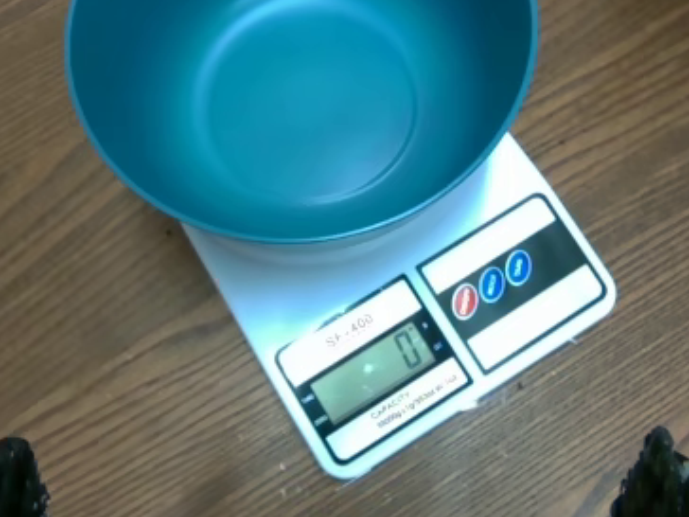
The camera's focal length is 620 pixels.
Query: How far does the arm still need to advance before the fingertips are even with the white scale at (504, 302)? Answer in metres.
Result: 0.164 metres.
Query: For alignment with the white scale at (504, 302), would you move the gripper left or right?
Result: Right.
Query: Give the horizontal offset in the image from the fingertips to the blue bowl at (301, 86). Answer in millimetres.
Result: Left: 19 millimetres.
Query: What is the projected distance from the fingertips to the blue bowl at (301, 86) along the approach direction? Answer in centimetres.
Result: 21.5 centimetres.
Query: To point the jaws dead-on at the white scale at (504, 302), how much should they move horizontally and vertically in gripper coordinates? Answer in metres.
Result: Right: 0.071 metres / down: 0.065 metres.
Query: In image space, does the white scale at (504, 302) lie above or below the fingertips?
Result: Above.
